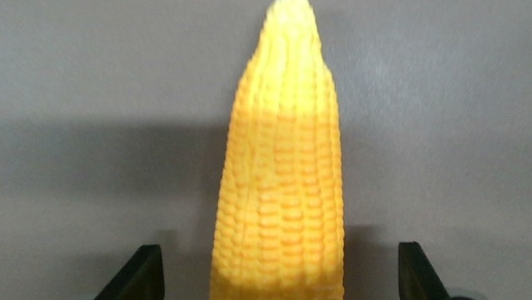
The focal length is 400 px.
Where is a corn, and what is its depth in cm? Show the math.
Position in the image: (277, 257)
Opposite edges: (224, 168), (339, 170)
Size in the image = sqrt((339 - 224)^2 + (170 - 168)^2) = 115 px
True size ≈ 4.2 cm
Depth = focal length * true size / size in the image = 400 * 4.2 / 115 = 14.6 cm
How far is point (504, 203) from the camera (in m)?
0.17
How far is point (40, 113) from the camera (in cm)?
16.1
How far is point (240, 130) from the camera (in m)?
0.14
